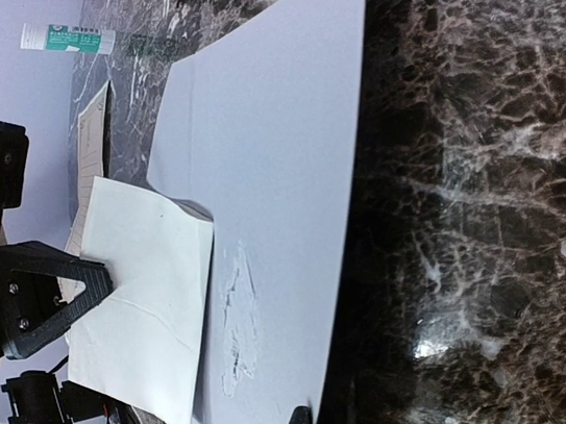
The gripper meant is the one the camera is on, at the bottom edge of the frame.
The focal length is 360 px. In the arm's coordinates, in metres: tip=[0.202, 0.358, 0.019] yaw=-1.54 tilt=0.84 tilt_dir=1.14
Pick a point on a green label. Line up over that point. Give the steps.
Green label: at (64, 39)
Spot straight below the gripper: (335, 406)
Offset right in the image ≈ -0.260 m
Offset up in the image ≈ 0.210 m
Image right, in the arm's axes = (cos(yaw), sin(yaw)) = (cos(-1.54), sin(-1.54)) = (0.031, -1.000)
Image up, in the arm's axes = (-sin(yaw), cos(yaw)) = (1.000, 0.031)
Move = offset right · image right + offset up · image up = -0.260 · (0.031, -1.000) + 0.210 · (1.000, 0.031) = (0.202, 0.267) m
Goal = tip + move = (0.202, 0.358) + (0.202, 0.267) = (0.404, 0.625) m
Distance to move = √(0.202² + 0.267²) = 0.335 m
Lined up already (within 0.02 m)? 0.335 ≥ 0.02, so no
